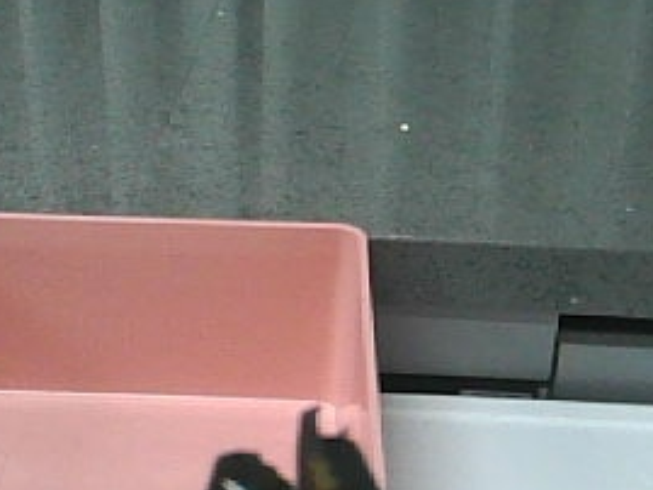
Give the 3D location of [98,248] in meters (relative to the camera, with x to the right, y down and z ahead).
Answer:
(-0.114, 0.002, 0.590)

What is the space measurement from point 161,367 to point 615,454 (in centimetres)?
23.4

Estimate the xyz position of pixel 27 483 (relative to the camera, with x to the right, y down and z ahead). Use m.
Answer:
(-0.139, 0.112, 0.556)

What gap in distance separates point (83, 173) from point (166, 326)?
0.115m

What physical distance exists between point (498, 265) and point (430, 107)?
0.690 feet

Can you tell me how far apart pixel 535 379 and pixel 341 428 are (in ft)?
0.435

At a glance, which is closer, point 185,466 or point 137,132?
point 185,466

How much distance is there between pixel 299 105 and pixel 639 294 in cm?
27.3

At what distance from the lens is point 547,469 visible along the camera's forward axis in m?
0.596

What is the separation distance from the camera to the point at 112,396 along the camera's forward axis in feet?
2.051

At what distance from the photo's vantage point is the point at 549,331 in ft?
2.113

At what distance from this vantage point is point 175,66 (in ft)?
2.810

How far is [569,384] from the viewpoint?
660 mm

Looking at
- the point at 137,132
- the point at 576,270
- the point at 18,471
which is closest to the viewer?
the point at 18,471

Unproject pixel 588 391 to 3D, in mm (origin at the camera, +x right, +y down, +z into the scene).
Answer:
(142, 80, 662)

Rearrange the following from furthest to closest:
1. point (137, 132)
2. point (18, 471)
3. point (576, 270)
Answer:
1. point (137, 132)
2. point (576, 270)
3. point (18, 471)

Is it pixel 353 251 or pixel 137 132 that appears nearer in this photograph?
pixel 353 251

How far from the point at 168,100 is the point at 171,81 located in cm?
4.1

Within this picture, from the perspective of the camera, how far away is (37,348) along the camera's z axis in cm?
61.4

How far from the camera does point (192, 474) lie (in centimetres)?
57.0

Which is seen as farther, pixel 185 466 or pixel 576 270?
pixel 576 270

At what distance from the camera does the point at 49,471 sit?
565mm

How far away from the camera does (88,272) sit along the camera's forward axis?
0.595 m
